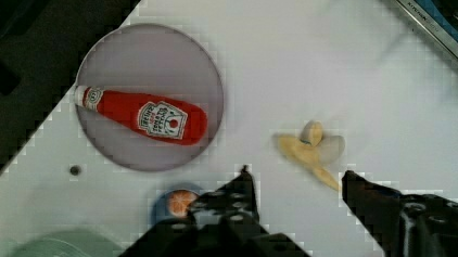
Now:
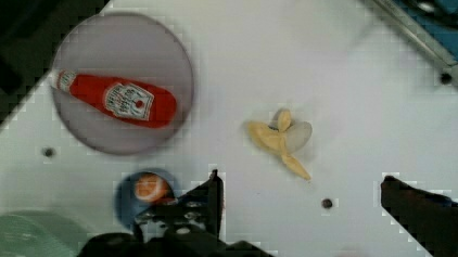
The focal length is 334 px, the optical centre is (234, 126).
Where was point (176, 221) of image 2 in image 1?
on the gripper
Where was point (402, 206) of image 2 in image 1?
on the gripper
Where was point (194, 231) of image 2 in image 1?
on the gripper
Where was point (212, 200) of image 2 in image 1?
on the gripper
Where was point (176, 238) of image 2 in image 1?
on the gripper
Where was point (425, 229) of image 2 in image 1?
on the gripper
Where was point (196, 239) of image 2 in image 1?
on the gripper
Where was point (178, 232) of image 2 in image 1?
on the gripper
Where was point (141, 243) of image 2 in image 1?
on the gripper
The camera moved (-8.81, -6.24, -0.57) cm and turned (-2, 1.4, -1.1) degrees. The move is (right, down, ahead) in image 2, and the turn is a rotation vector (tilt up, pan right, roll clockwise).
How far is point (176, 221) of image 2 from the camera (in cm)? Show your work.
In image 1: it moves with the camera, so can't triangulate
Depth: about 10.6 cm
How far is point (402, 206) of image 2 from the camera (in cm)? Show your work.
In image 1: it moves with the camera, so can't triangulate
Depth: about 14.9 cm
